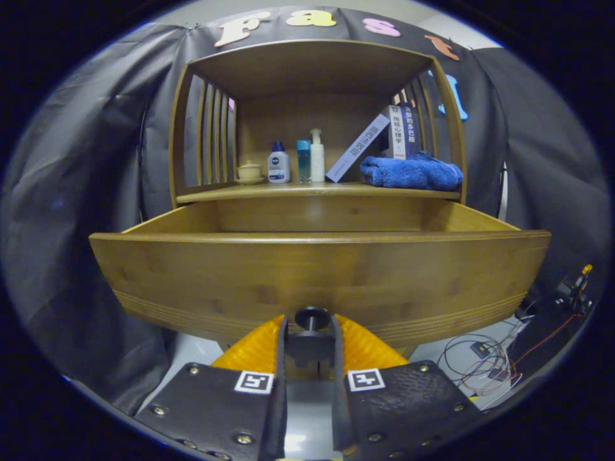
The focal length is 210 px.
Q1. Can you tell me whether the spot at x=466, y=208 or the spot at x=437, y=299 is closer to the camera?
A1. The spot at x=437, y=299

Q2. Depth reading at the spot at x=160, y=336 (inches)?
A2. 23.3 inches

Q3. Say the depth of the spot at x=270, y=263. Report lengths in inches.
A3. 5.8 inches

